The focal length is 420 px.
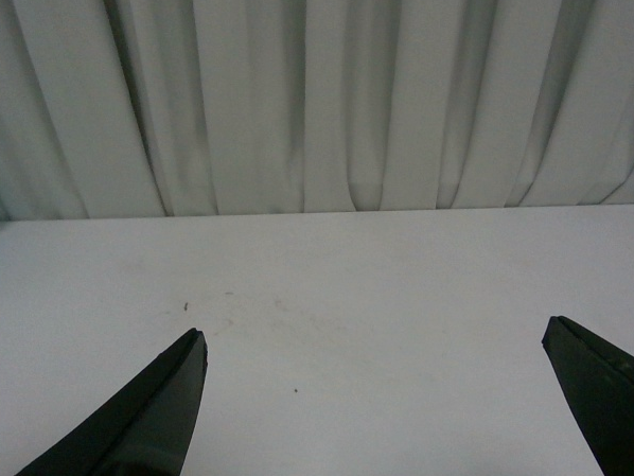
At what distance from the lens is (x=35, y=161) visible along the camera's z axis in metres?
0.611

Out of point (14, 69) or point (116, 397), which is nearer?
point (116, 397)

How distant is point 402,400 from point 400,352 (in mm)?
60

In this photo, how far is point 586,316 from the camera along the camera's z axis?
0.488 meters

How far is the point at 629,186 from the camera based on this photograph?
2.198 ft

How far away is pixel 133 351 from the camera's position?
45.6cm

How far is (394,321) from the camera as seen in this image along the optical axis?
486mm

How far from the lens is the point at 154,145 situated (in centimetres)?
61.7

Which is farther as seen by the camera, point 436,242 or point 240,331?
point 436,242

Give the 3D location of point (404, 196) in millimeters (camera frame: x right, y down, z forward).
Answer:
(137, -65, 658)

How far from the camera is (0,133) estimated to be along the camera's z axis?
58.7cm

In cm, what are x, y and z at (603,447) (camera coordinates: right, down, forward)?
(5.6, 4.1, 8.1)

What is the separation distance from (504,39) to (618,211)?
0.415 metres

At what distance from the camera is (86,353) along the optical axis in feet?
1.495

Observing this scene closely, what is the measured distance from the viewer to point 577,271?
57.6cm

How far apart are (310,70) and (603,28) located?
37.5 cm

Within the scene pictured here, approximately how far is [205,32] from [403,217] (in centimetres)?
40.9

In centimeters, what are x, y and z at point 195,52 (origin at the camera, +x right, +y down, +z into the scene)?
(-15.8, -24.2, 54.8)

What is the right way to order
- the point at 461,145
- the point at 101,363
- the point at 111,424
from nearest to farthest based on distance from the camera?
the point at 111,424 → the point at 101,363 → the point at 461,145

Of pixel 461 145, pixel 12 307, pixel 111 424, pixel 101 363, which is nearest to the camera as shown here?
pixel 111 424

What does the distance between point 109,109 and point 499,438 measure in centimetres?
59.6

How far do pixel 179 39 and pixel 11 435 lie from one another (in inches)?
18.31

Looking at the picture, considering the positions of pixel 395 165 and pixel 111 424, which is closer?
pixel 111 424
